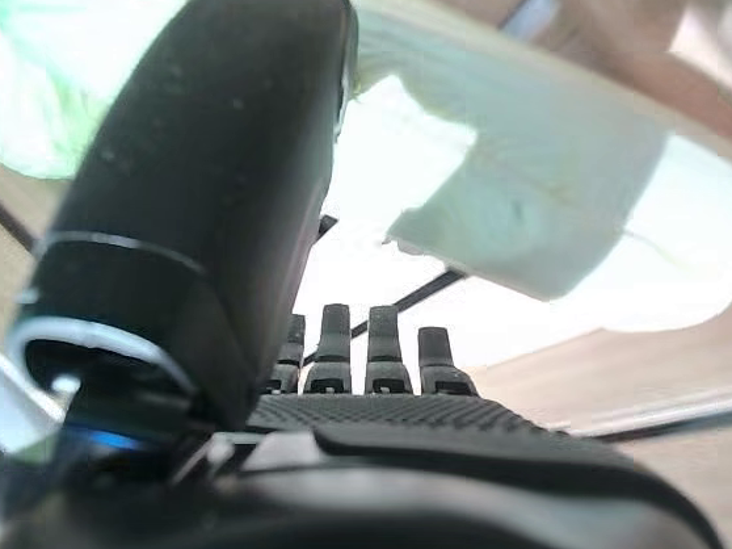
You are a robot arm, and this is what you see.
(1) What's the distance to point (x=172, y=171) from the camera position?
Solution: Approximately 5.4cm
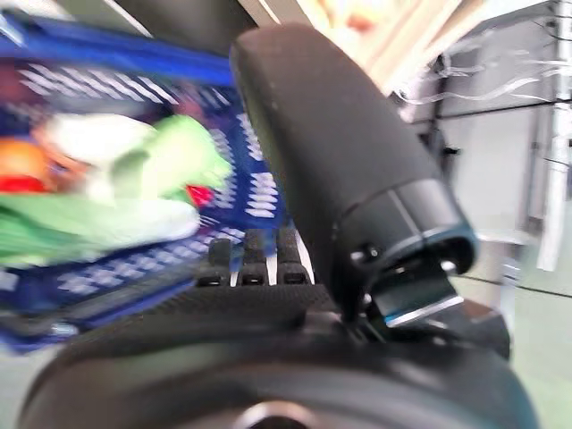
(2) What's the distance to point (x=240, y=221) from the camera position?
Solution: Approximately 55.9cm
